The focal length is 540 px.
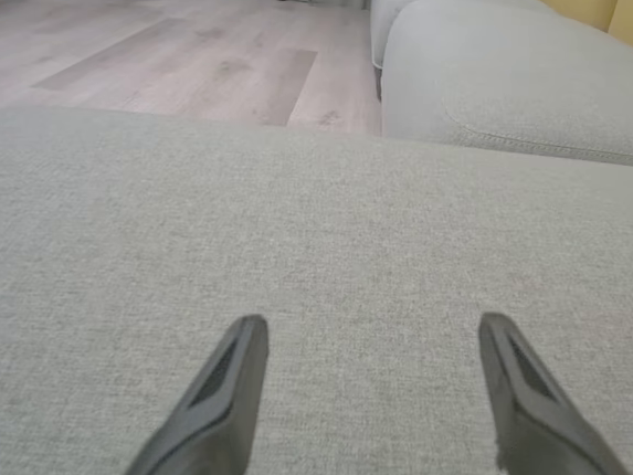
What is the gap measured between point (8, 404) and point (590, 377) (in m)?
0.213

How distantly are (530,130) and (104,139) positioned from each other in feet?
1.493

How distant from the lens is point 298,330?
0.718 feet

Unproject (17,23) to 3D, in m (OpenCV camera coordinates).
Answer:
(-1.156, -0.825, 2.265)

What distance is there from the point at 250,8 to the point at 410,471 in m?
3.175

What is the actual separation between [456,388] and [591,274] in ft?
0.383

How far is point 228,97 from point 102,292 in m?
1.540

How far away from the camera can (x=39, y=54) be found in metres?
1.906

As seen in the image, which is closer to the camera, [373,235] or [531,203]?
[373,235]

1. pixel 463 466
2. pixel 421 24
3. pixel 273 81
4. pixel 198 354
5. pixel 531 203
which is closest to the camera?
pixel 463 466

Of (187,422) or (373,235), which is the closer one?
(187,422)

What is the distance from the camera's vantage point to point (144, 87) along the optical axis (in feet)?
5.612

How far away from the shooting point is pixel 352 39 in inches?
103.86

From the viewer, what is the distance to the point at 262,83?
6.118 feet

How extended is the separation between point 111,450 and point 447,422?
0.112 m

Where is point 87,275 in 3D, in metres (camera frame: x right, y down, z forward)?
(-0.099, 0.017, 0.244)

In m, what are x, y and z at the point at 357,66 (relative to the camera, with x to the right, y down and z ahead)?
(0.165, -0.669, 2.192)

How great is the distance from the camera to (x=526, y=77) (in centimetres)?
73.9

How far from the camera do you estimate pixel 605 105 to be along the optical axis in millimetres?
672

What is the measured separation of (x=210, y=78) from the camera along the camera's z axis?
1845 millimetres

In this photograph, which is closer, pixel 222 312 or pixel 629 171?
pixel 222 312

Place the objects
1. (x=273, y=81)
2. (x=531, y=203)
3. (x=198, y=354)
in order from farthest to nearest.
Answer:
(x=273, y=81) → (x=531, y=203) → (x=198, y=354)

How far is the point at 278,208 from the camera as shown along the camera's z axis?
0.996 feet
